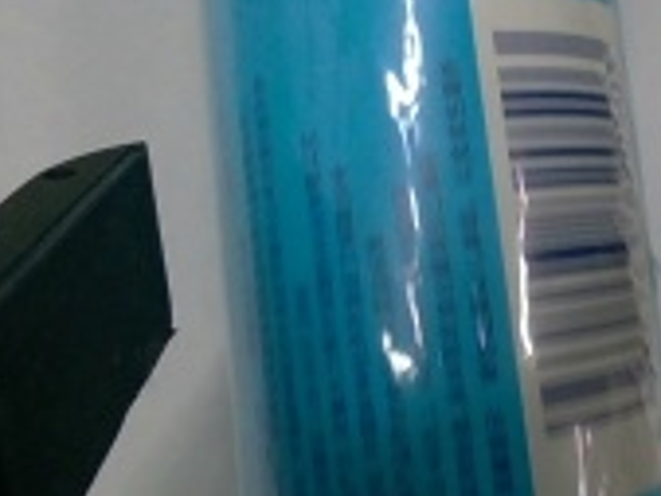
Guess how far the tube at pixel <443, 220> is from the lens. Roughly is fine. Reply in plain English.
Around 9 cm.
